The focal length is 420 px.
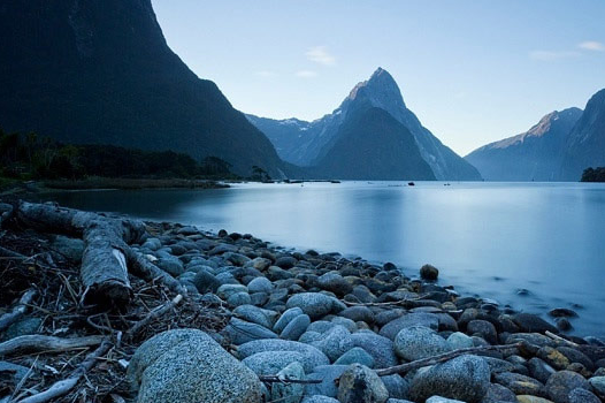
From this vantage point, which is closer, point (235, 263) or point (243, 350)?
point (243, 350)

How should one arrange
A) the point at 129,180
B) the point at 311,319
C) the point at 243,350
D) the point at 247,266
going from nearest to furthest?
the point at 243,350
the point at 311,319
the point at 247,266
the point at 129,180

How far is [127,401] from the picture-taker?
10.1 ft

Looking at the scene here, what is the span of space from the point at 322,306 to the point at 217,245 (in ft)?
27.7

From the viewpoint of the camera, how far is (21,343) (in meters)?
3.54

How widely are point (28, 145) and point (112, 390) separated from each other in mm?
79375

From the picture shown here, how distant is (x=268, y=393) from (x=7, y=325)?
7.24 ft

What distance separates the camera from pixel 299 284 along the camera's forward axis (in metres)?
8.68

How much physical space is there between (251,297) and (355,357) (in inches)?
126

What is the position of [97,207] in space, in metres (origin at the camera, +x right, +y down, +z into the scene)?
(-13.65, 0.45, 32.76)

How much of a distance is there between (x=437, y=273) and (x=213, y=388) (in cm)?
1150

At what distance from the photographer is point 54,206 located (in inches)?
350

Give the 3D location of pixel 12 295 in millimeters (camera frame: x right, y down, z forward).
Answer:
(-2850, 952, 5005)

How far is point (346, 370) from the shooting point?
358 cm

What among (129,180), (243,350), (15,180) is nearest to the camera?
(243,350)

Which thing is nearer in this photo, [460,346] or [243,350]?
[243,350]

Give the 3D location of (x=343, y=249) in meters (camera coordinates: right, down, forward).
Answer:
(1.96, 2.14, 18.77)

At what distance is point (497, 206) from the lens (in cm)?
4298

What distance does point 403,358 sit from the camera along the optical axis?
451cm

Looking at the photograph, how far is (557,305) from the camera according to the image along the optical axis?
9440mm

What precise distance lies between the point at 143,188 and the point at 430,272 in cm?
6546

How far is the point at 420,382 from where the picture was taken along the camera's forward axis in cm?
363

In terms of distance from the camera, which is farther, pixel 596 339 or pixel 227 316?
pixel 596 339
